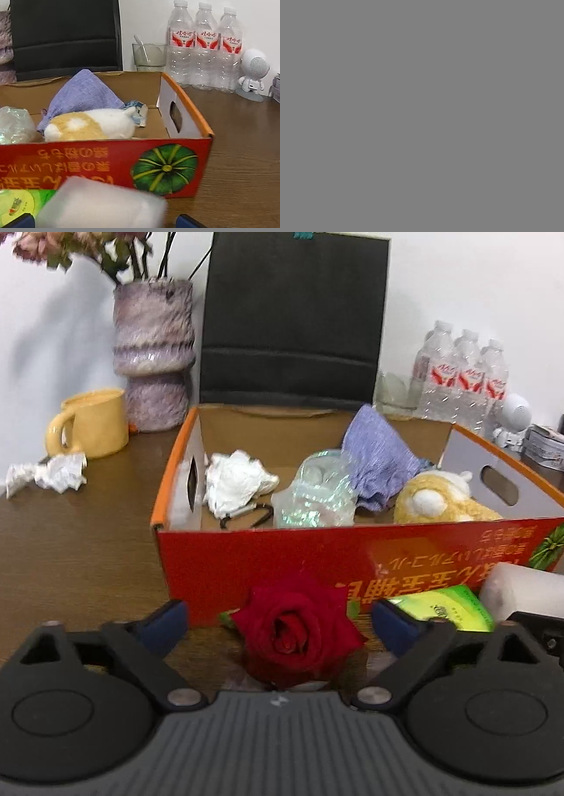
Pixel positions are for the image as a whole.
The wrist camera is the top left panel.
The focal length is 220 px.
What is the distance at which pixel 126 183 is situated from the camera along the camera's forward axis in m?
0.186

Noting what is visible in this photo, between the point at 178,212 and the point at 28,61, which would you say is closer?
the point at 178,212

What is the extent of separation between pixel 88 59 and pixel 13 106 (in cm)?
19.1

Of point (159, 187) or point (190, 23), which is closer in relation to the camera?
point (159, 187)

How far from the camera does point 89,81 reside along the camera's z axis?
33.9 cm

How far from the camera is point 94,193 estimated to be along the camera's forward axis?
152 millimetres

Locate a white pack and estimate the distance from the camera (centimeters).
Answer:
(103, 223), 12.4 centimeters

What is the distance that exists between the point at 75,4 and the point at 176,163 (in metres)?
0.405

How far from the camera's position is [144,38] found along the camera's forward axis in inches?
21.77

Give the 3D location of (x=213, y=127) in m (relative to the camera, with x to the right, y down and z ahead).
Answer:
(0.126, 0.018, 0.355)

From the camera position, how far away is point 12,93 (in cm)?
36.3

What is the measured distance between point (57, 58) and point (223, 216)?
1.481 ft

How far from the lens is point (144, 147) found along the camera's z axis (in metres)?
0.170

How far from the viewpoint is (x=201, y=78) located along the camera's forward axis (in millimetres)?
550

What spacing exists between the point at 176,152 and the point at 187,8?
470 mm

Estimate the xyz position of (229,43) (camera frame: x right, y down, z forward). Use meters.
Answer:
(0.223, -0.184, 0.488)

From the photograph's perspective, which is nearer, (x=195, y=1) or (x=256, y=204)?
(x=256, y=204)

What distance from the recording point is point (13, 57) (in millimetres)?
489
